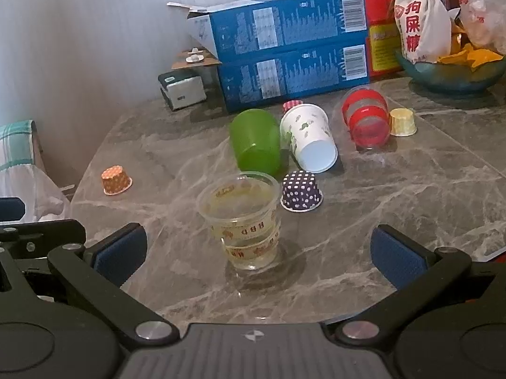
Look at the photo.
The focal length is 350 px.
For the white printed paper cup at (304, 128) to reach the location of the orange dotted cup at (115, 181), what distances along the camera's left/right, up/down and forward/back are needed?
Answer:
Left 27.5 centimetres, down 7.7 centimetres, forward 4.6 centimetres
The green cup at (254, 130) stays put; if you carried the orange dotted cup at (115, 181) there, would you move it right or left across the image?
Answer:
Right
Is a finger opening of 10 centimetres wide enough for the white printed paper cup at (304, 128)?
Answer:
Yep
